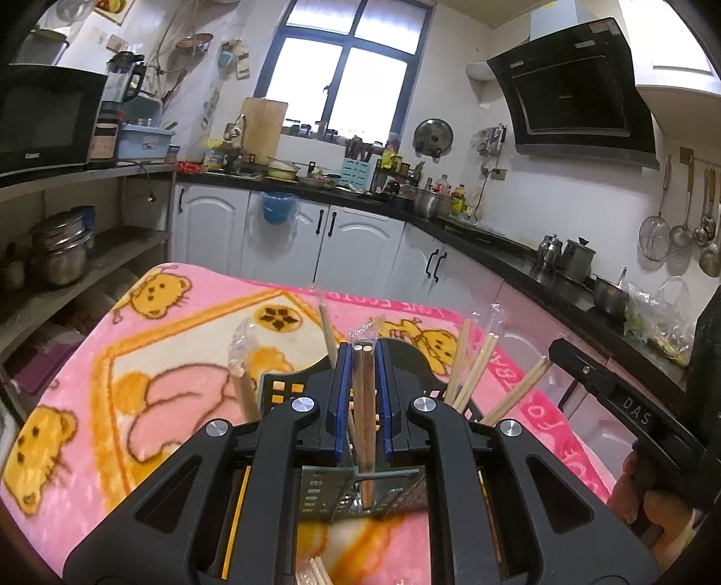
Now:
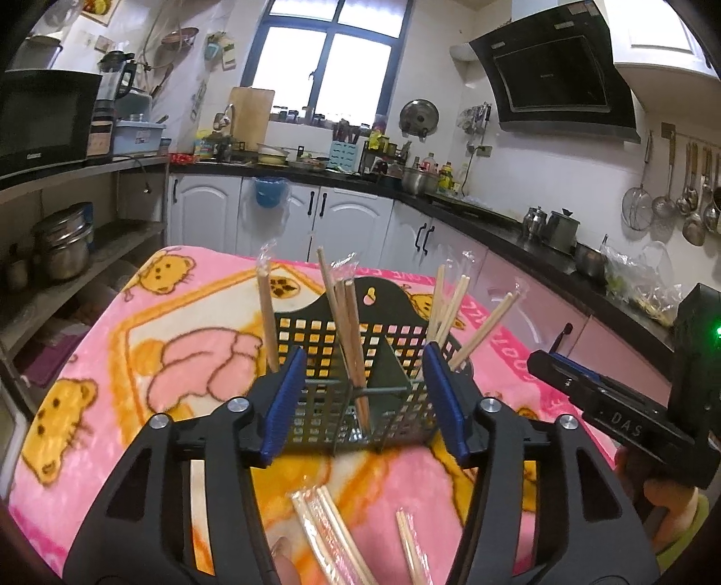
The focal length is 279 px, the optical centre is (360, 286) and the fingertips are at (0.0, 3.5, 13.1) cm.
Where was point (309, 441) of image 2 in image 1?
[304, 510]
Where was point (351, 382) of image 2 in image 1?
[356, 469]
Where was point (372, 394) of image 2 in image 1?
[379, 477]
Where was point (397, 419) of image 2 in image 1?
[404, 493]
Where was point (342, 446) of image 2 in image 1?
[340, 515]
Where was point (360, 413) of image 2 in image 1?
[364, 491]
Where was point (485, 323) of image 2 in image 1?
[516, 388]
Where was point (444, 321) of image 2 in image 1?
[467, 383]
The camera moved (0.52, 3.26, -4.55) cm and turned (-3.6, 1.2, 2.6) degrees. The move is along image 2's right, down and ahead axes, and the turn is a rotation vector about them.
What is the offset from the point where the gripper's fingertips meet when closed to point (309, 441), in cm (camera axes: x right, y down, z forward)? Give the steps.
In image 1: (304, 510)
Lens distortion: too large to triangulate
Depth ≈ 22.5 cm
Right of the camera ≈ -4.6 cm
Down from the camera ≈ 14.3 cm
From the fingertips = (right, down, depth) − fingertips = (-4.6, 14.3, 22.5) − (0.0, 3.5, 13.1) = (-4.6, 10.8, 9.4) cm
Is that point where the fingertips would close? no
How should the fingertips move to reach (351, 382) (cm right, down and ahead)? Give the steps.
In image 1: (356, 469)
Lens distortion: too large to triangulate
Depth ≈ 19.8 cm
Right of the camera ≈ -0.7 cm
Down from the camera ≈ 7.1 cm
From the fingertips = (right, down, depth) − fingertips = (-0.7, 7.1, 19.8) − (0.0, 3.5, 13.1) = (-0.7, 3.6, 6.7) cm
Is that point where the fingertips would close? no
